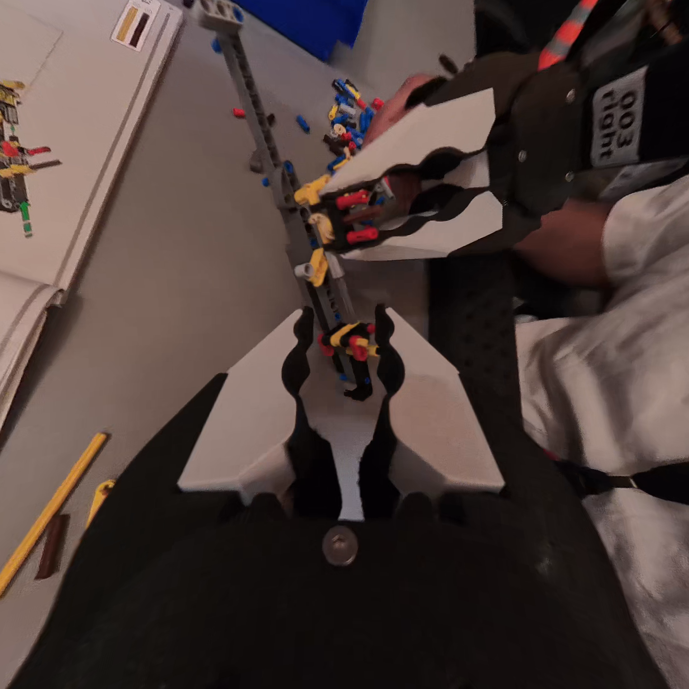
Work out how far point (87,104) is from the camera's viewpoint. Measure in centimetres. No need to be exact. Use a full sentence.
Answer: Point (87,104) is at a depth of 19 cm.
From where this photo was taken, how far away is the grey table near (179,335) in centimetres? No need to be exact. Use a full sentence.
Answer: From where the picture was taken, the grey table near (179,335) is about 18 cm away.
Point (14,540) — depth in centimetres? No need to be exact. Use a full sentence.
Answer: The camera is separated from point (14,540) by 13 cm.
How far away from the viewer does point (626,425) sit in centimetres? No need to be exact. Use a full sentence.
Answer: Relative to the camera, point (626,425) sits at a depth of 23 cm.
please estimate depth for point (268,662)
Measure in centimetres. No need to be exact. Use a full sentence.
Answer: The depth of point (268,662) is 4 cm.
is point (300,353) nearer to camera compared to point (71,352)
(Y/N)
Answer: Y
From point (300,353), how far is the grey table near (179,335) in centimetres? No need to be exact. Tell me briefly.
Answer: Straight-line distance, point (300,353) to the grey table near (179,335): 11 cm.
